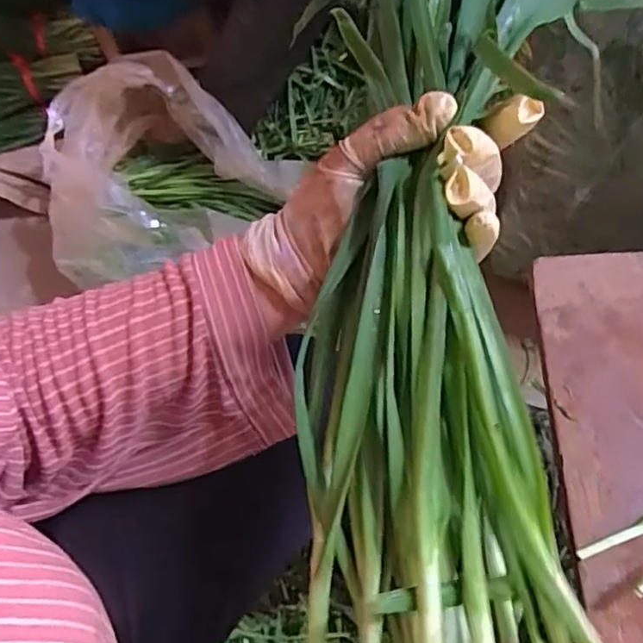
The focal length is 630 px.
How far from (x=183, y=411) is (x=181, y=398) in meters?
0.011

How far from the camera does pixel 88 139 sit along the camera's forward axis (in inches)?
41.75

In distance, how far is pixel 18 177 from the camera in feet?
3.793

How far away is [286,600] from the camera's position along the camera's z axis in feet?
2.455

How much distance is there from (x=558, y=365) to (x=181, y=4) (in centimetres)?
91.9

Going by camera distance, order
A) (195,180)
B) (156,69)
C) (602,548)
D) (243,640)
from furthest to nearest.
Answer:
(195,180), (156,69), (243,640), (602,548)

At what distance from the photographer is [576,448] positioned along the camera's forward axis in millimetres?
470

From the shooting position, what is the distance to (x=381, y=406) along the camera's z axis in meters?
0.272

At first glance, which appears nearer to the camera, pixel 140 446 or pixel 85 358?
pixel 85 358

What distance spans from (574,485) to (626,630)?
0.322ft

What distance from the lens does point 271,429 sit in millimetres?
362

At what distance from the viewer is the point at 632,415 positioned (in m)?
0.485

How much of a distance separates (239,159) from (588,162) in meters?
0.563

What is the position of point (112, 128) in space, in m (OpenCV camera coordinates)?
(-0.346, -0.319, 1.073)

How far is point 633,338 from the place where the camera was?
1.712 feet

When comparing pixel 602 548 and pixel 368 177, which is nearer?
pixel 368 177

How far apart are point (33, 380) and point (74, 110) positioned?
85.2 cm

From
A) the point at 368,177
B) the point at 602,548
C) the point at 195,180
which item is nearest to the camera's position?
the point at 368,177

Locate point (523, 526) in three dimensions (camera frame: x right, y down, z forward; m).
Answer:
(0.080, 0.081, 0.247)

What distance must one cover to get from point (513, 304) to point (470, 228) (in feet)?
2.337

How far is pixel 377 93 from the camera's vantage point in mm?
332

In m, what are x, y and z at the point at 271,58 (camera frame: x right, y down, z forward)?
(-0.076, -0.405, 0.987)

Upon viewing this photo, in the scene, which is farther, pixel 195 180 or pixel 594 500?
pixel 195 180
